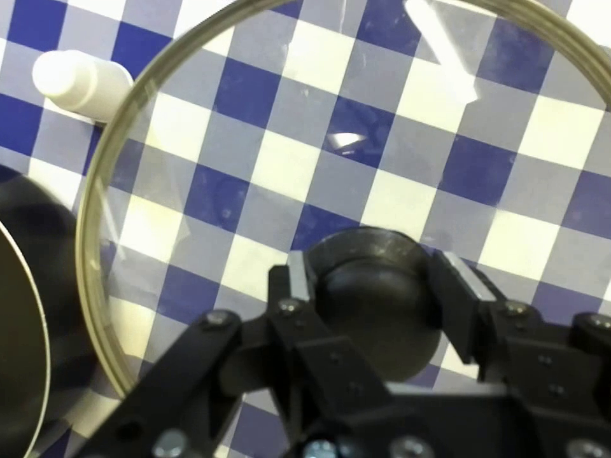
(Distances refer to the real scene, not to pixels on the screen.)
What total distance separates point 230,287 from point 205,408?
278 mm

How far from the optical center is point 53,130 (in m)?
0.373

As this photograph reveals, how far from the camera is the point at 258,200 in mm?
363

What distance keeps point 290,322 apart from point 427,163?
10.13 inches

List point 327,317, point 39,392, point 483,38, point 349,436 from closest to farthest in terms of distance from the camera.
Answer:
point 349,436
point 327,317
point 483,38
point 39,392

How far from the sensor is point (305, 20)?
1.133 ft

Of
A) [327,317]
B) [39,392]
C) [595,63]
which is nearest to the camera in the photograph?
[327,317]

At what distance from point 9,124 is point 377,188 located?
0.998 feet

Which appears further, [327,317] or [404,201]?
[404,201]

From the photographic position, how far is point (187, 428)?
3.41 inches

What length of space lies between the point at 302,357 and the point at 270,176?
272 mm

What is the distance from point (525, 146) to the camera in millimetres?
340

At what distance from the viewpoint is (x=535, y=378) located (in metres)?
0.094

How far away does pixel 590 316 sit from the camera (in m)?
0.125

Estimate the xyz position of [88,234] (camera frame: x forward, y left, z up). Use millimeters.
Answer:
(211, 100, -3)

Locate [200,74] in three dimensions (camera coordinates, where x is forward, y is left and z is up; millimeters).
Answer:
(357, 81, 119)

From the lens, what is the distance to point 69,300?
298 mm

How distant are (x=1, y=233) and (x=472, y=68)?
0.388 metres

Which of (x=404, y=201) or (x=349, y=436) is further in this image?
(x=404, y=201)

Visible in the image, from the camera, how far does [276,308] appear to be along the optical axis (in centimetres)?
12.4

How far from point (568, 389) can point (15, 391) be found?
0.419 metres

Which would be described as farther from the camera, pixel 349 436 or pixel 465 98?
pixel 465 98

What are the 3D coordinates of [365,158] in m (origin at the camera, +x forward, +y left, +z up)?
(0.352, -0.045, 0.053)
